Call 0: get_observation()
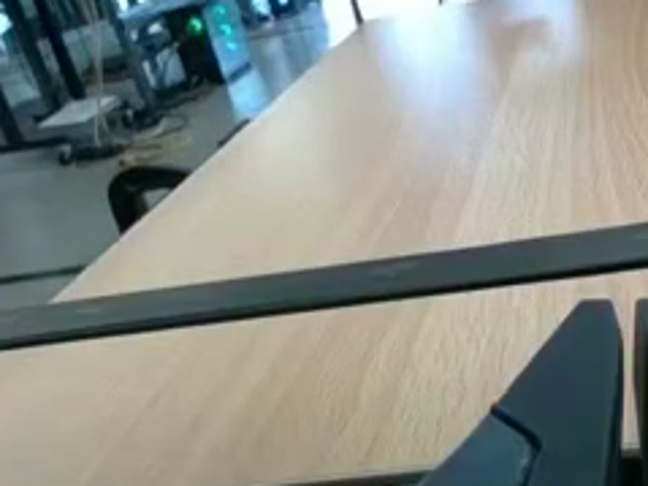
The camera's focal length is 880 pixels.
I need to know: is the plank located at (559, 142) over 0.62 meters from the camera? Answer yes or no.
No
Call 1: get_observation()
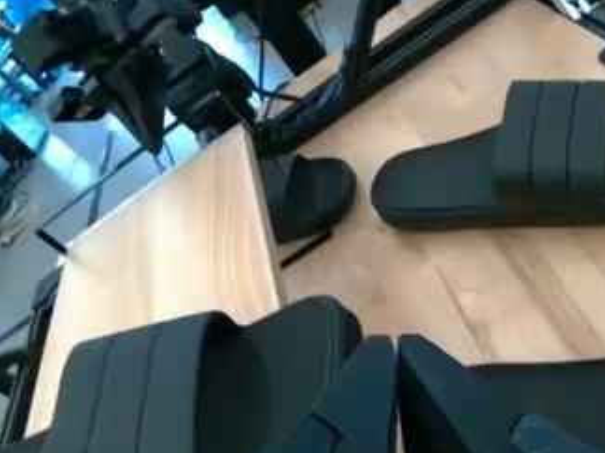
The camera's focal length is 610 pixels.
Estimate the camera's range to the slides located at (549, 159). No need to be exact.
Approximately 0.4 meters
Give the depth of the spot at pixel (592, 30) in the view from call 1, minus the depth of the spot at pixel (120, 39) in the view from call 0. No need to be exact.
-4.4 meters
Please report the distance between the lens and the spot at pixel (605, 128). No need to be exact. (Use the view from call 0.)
Approximately 0.3 meters
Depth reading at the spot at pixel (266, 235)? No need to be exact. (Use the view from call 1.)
Approximately 0.4 meters
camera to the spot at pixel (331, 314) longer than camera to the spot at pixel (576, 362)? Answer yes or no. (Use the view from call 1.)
No
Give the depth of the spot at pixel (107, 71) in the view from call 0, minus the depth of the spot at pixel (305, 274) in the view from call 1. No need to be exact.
4.5 meters
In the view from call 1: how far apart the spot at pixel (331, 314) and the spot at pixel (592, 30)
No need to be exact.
Approximately 0.5 meters
